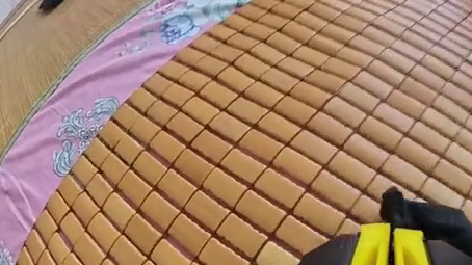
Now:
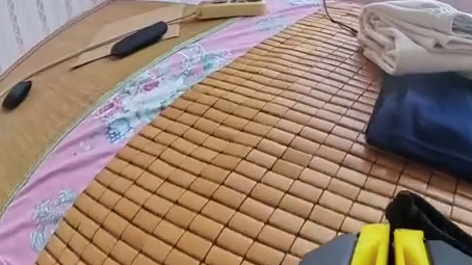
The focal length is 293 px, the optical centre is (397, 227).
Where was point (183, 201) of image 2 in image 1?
[264, 125]
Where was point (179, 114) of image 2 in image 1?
[261, 15]
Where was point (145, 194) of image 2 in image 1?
[210, 111]
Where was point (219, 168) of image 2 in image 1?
[316, 88]
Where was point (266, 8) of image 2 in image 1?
out of view
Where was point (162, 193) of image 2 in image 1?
[235, 112]
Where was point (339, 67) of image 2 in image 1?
out of view
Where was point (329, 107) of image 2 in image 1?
[453, 37]
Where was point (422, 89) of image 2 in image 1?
out of view
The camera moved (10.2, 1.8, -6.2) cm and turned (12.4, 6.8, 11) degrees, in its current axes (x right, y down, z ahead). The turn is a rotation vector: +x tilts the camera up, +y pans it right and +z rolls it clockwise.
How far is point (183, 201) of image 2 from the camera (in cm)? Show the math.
Match in image 1: (264, 125)
Lens distortion: too large to triangulate
Depth ≈ 30.5 cm
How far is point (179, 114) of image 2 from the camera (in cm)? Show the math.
Match in image 1: (261, 15)
Lens distortion: too large to triangulate
Depth ≈ 37.6 cm
